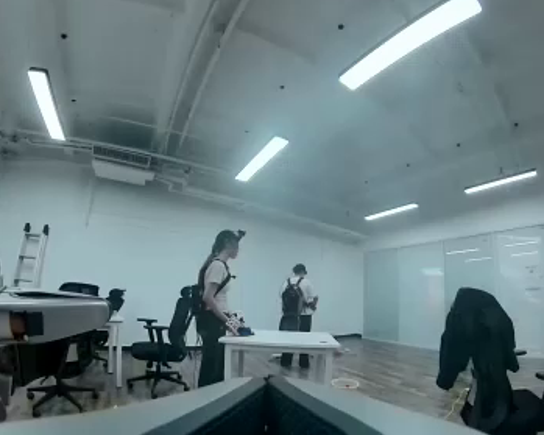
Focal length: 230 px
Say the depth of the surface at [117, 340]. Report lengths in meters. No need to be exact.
1.9
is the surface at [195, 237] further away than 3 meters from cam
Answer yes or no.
Yes
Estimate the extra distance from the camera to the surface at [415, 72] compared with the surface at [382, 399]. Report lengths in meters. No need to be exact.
0.6
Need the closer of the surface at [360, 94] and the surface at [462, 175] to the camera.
surface at [360, 94]
